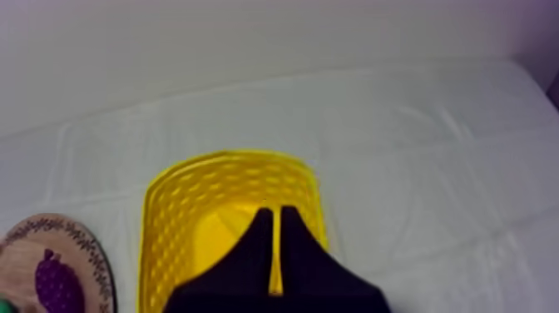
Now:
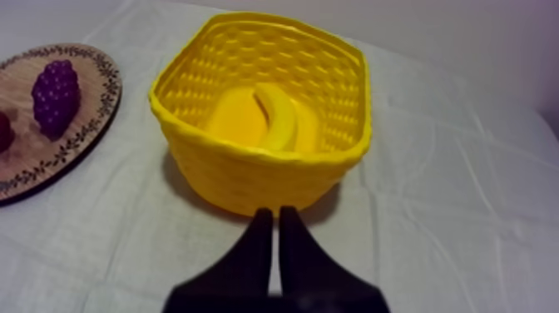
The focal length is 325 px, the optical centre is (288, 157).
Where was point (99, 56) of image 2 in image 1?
[69, 225]
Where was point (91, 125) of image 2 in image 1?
[102, 311]
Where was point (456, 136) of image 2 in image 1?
[432, 157]
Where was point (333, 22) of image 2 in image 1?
[269, 65]
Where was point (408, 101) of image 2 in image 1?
[374, 138]
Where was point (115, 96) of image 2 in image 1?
[105, 273]
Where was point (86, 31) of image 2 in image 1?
[45, 186]
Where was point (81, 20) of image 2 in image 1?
[34, 172]
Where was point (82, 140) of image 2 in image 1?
out of view
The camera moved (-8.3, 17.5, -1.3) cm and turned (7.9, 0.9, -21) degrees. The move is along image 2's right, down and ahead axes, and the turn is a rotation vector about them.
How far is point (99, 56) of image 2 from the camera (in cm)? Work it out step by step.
In image 1: (69, 225)
Lens distortion: too large to triangulate
Depth ≈ 39.7 cm
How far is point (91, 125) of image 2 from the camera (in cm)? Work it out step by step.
In image 1: (102, 311)
Lens distortion: too large to triangulate
Depth ≈ 31.6 cm
